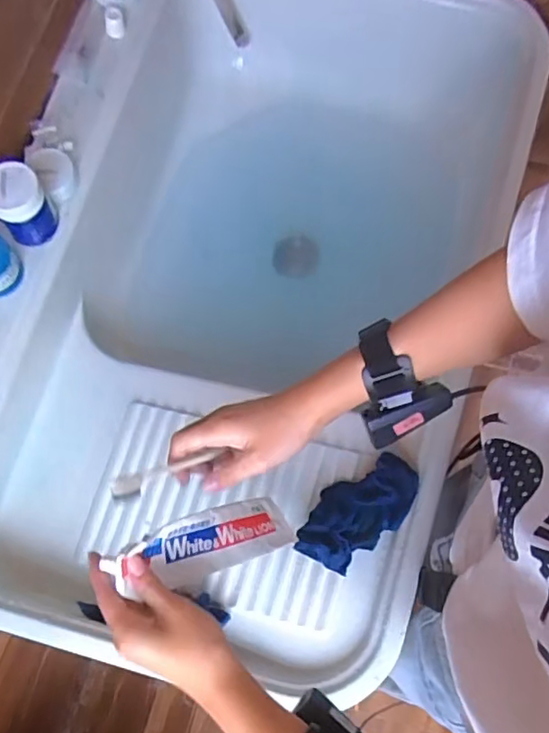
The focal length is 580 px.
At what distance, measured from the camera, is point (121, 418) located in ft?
2.39

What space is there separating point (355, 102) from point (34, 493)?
734mm

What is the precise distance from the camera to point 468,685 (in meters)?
0.26

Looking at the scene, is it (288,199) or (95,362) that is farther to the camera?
(288,199)

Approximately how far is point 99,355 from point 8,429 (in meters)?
0.14

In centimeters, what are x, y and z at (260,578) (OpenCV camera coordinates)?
(-1.5, 23.2, 58.7)

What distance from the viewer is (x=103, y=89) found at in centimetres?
83.7

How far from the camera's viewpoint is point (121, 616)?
1.232 ft

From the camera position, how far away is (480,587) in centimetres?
32.0

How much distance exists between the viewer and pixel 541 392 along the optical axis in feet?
0.97

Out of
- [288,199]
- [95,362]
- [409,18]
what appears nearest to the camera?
[95,362]

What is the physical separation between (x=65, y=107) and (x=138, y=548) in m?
0.61

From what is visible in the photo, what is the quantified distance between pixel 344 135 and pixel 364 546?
0.69 m

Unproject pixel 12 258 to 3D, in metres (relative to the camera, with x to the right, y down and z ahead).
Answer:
(-0.290, -0.100, 0.712)

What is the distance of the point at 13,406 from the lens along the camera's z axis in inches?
28.34

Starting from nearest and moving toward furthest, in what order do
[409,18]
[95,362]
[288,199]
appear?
1. [95,362]
2. [409,18]
3. [288,199]

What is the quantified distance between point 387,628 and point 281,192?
752 millimetres

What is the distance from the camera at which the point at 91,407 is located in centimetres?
73.1

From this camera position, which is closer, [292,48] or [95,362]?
[95,362]

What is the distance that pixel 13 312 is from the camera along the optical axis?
71.1 centimetres

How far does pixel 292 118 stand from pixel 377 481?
0.66 meters

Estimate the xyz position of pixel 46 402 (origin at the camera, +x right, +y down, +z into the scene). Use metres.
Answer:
(-0.276, 0.058, 0.729)
